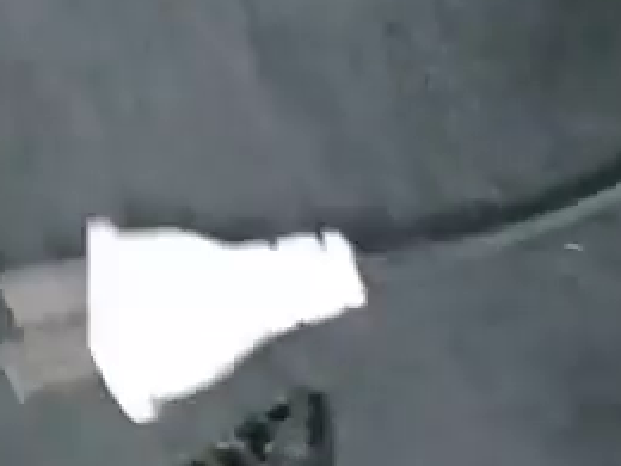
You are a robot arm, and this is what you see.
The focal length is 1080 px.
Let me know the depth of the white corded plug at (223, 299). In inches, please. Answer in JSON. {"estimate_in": 6.7}
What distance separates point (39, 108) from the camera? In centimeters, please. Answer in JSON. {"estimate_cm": 16.5}
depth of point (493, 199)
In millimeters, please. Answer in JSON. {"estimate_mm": 160}
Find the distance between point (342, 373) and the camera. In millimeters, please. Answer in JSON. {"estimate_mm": 176}
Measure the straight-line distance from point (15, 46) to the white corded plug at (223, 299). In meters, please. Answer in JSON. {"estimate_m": 0.048}
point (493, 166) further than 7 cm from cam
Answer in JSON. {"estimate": true}
